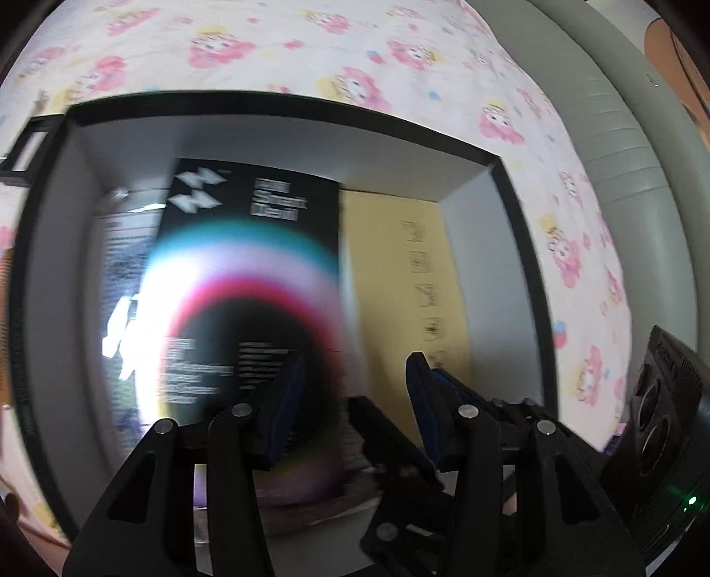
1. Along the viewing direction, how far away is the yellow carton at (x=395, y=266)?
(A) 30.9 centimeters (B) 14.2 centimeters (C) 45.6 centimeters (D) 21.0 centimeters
D
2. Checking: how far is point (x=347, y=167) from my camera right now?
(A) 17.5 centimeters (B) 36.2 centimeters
A
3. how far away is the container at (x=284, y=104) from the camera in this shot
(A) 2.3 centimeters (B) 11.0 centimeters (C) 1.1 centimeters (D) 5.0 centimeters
B
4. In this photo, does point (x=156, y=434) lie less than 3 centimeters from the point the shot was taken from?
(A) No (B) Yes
A
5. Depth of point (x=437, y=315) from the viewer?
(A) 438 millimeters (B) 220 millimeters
B
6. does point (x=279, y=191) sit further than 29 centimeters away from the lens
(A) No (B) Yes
A
